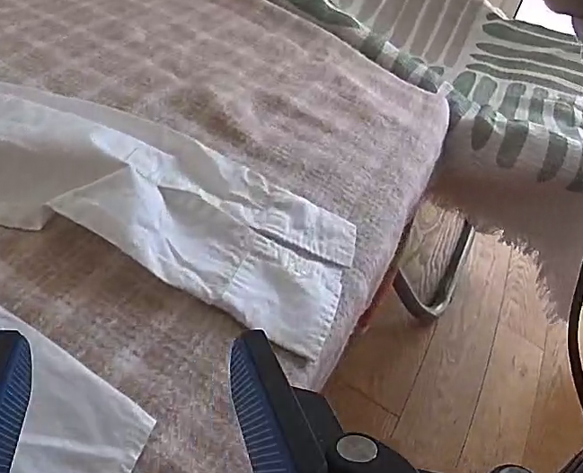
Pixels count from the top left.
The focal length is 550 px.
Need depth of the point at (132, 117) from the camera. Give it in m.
The depth of the point at (132, 117) is 0.35 metres.

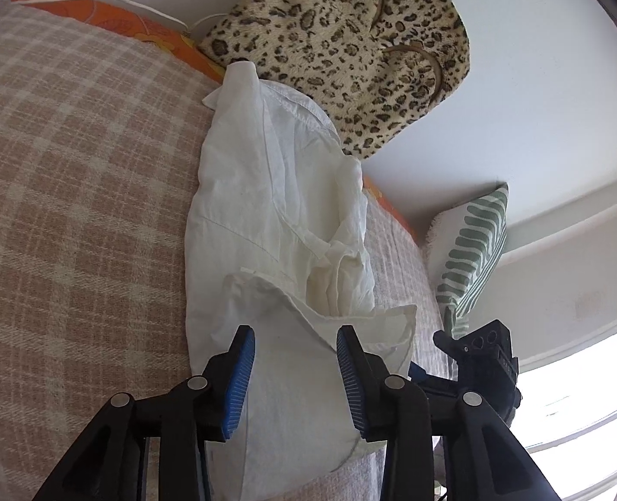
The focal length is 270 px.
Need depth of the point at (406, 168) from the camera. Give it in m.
The depth of the point at (406, 168) is 0.65 metres.

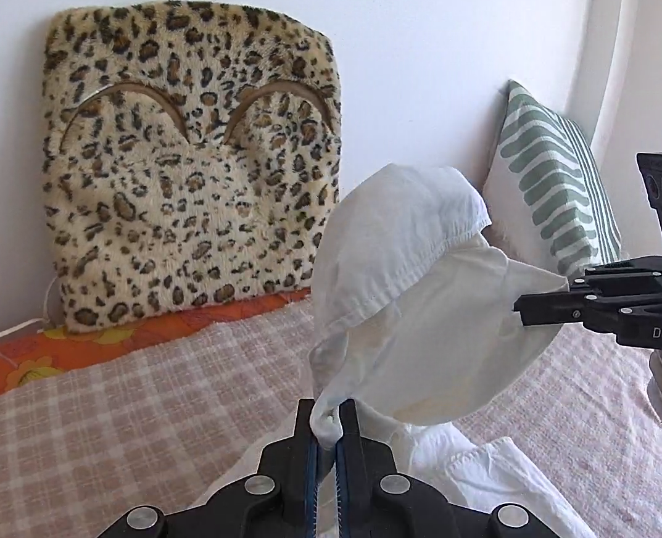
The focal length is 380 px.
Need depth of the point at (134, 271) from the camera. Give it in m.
The depth of the point at (134, 271) is 0.36 metres.

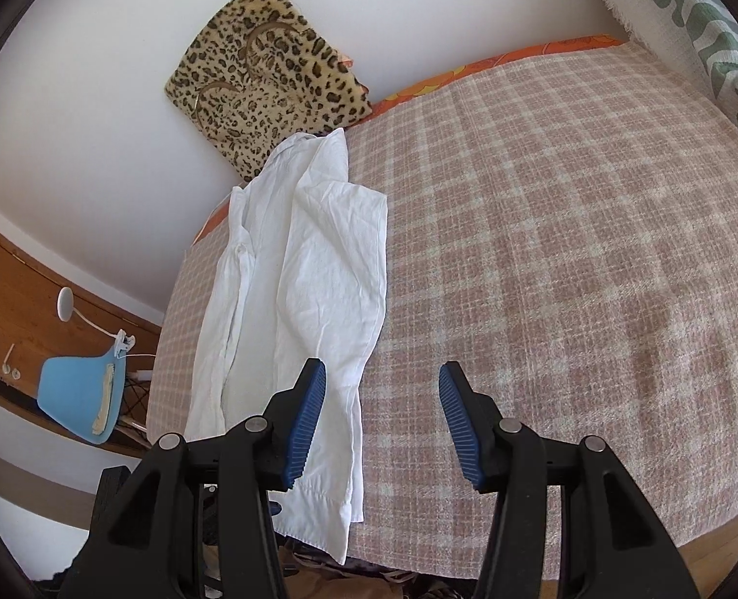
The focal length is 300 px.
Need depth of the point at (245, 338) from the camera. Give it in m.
The depth of the point at (245, 338) is 0.39 metres.

